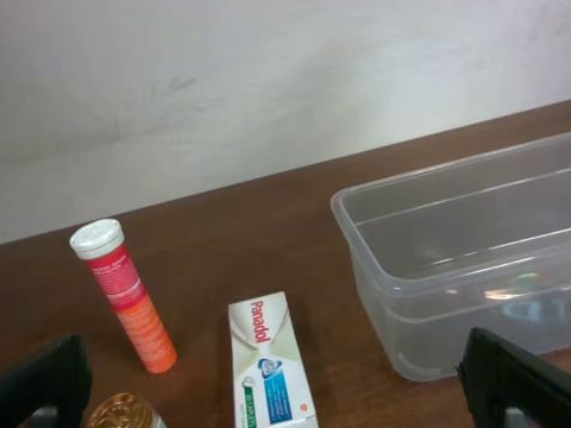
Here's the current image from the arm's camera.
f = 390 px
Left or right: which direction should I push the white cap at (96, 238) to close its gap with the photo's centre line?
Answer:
right
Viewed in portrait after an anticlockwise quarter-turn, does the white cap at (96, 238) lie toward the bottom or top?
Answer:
bottom
